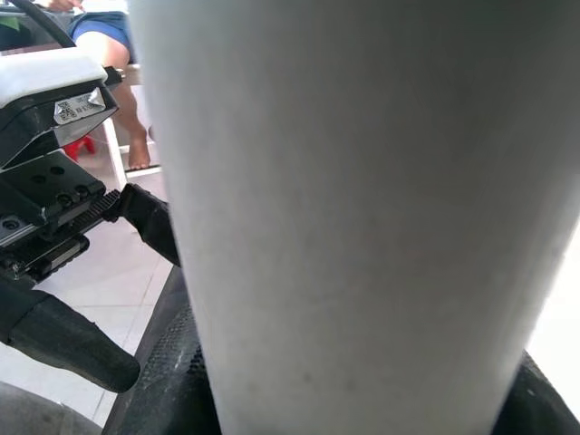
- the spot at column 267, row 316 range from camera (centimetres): 5
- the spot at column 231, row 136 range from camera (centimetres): 5
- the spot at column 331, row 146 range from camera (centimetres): 4
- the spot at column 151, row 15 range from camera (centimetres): 4
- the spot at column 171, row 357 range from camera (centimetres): 6
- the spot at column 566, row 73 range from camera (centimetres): 4
